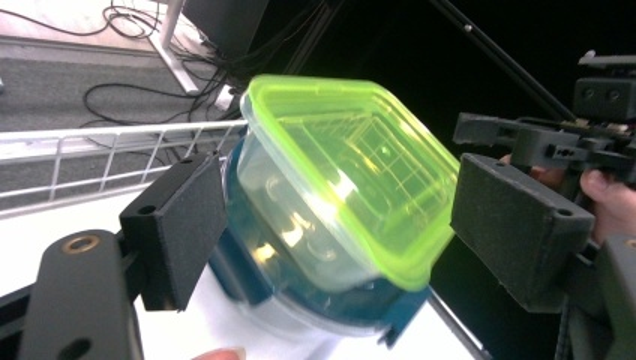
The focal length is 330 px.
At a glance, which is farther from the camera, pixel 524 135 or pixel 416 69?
pixel 416 69

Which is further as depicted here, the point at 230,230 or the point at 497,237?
the point at 230,230

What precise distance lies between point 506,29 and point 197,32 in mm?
1844

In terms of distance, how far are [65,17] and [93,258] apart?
2.083m

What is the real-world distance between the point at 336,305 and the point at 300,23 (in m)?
1.544

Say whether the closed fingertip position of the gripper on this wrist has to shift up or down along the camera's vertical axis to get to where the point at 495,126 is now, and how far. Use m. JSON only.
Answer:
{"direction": "up", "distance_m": 0.041}

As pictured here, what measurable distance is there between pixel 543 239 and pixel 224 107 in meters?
1.774

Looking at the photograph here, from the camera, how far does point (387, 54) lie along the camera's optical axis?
4.236 ft

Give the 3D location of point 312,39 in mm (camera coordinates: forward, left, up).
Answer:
(1433, 24, 620)

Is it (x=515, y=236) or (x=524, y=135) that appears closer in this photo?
(x=515, y=236)

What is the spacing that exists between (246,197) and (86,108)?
1.467 metres

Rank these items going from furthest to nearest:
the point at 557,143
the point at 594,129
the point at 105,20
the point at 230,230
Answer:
1. the point at 105,20
2. the point at 594,129
3. the point at 557,143
4. the point at 230,230

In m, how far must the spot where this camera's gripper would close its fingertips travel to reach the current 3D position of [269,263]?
0.067

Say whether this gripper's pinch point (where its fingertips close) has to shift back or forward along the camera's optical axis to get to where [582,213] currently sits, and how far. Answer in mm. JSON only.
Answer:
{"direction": "back", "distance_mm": 36}

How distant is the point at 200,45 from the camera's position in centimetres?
204.6

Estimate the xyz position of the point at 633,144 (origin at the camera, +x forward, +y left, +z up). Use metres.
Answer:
(0.212, -0.207, 0.023)

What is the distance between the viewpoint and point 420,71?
1224 mm

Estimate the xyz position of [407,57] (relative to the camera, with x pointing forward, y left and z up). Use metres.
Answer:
(1.247, -0.342, 0.471)

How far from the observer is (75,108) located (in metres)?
1.267

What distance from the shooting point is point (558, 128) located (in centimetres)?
27.8

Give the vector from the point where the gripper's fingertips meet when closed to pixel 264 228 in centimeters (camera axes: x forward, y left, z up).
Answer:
(5.5, 3.1, -2.9)

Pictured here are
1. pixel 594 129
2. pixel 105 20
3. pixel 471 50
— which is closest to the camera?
pixel 594 129

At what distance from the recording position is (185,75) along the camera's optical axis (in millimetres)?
1737

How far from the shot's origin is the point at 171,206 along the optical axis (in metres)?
0.075

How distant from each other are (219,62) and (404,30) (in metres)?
1.131

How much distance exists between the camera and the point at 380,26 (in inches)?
50.73

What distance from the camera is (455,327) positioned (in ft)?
2.058
